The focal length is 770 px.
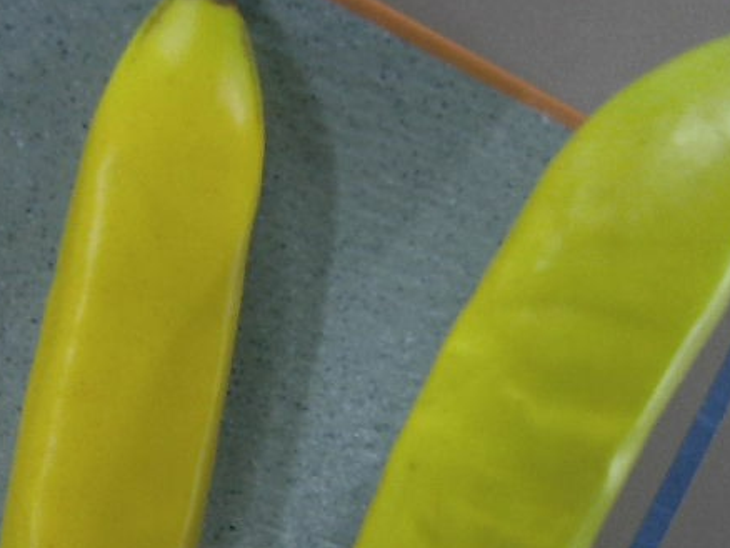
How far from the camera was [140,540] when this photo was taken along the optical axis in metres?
0.158

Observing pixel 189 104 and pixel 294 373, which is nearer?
pixel 189 104

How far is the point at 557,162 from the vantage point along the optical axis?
15.3 centimetres

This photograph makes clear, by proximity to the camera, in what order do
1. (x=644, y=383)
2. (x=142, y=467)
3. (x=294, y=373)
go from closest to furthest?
(x=644, y=383) → (x=142, y=467) → (x=294, y=373)

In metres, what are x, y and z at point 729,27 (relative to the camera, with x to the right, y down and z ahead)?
(0.126, -0.085, 0.274)

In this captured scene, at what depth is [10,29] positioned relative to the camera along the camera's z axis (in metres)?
0.155

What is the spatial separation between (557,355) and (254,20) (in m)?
0.098

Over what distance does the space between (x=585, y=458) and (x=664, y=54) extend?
6.99 inches

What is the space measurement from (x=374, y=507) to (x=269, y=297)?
0.054 metres

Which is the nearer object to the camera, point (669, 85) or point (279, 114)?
point (669, 85)

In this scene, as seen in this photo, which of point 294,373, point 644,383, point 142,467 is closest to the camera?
point 644,383

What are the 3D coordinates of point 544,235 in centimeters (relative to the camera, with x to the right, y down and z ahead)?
(3.3, -0.7, 14.6)

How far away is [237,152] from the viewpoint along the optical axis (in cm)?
16.0

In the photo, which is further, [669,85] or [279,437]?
[279,437]

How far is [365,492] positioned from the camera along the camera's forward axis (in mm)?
189

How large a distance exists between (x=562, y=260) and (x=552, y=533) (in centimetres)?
5.0

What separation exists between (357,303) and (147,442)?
0.057m

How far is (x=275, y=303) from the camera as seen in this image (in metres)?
0.180

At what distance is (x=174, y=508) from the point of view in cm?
16.1

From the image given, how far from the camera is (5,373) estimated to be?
16.4 cm

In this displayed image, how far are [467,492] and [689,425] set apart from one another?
156 mm

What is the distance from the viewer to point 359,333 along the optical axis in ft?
0.604

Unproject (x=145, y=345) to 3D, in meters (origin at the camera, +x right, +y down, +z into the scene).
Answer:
(-0.044, 0.015, 0.156)
